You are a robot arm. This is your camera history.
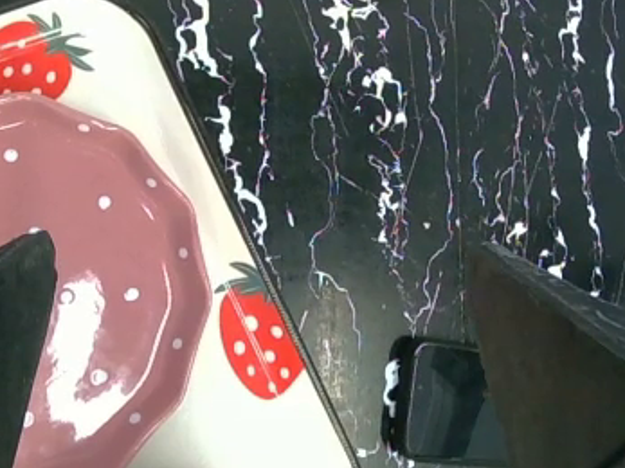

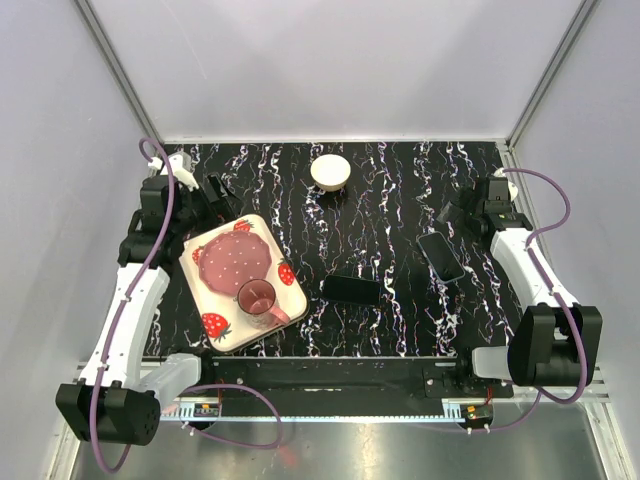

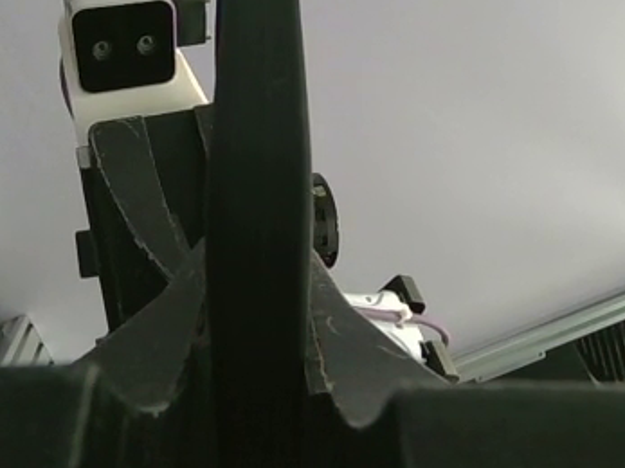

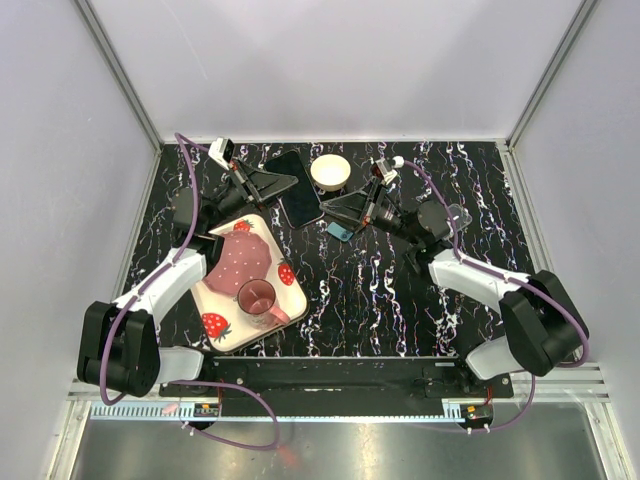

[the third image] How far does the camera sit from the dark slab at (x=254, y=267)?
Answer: About 0.083 m.
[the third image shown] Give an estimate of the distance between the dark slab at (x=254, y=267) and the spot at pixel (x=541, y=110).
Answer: About 0.858 m.
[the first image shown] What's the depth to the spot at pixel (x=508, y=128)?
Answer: About 0.518 m.
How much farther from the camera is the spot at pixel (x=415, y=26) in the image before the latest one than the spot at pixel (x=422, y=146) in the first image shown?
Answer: 0.332 m.
